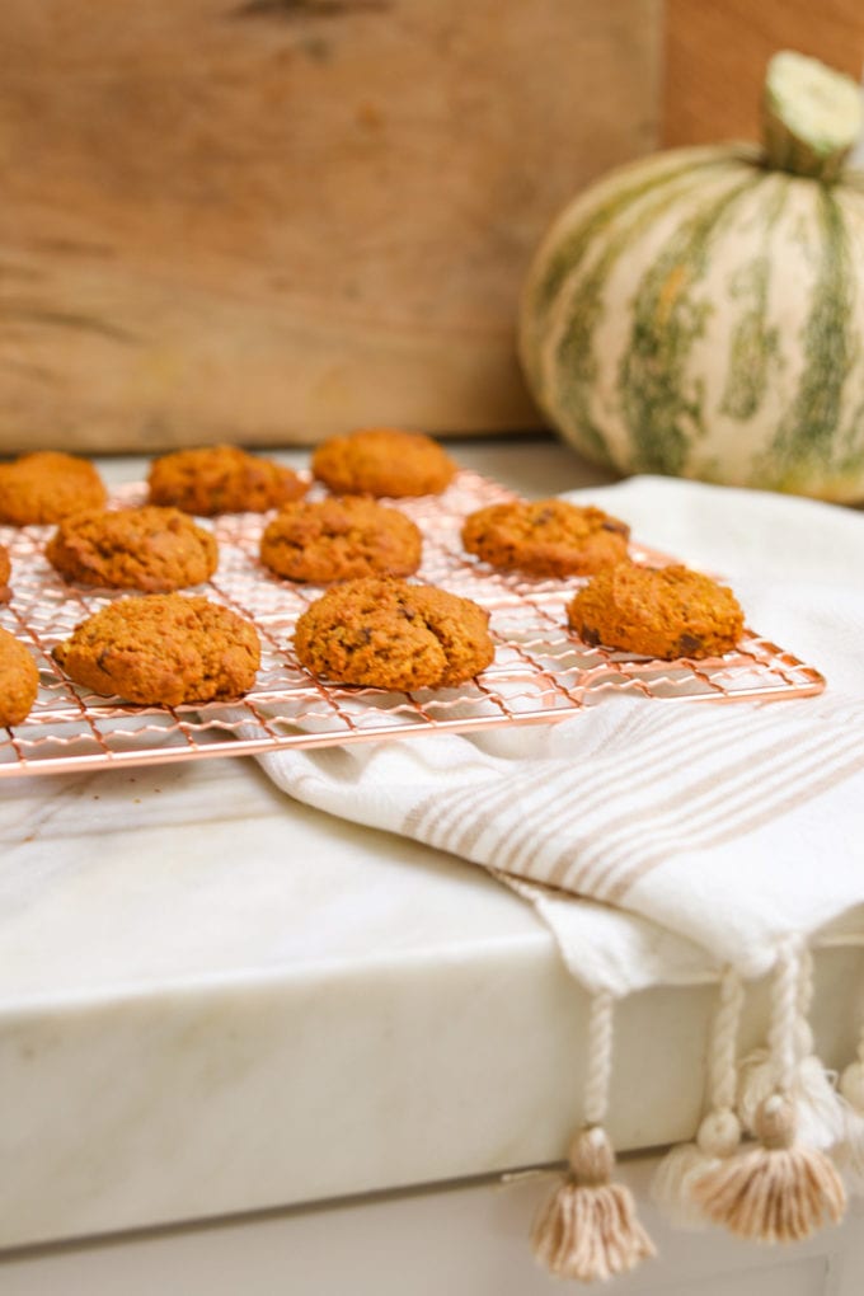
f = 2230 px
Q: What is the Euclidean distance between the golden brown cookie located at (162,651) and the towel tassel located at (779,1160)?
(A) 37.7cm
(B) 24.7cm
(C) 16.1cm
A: (B) 24.7cm
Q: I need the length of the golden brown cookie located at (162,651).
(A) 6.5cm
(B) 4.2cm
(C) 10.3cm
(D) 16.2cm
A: (A) 6.5cm
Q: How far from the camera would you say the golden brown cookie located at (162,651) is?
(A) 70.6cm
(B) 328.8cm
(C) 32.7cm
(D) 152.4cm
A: (A) 70.6cm
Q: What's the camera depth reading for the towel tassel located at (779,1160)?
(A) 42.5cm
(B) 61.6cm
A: (B) 61.6cm
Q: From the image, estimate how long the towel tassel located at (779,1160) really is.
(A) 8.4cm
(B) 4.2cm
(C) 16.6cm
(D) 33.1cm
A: (A) 8.4cm
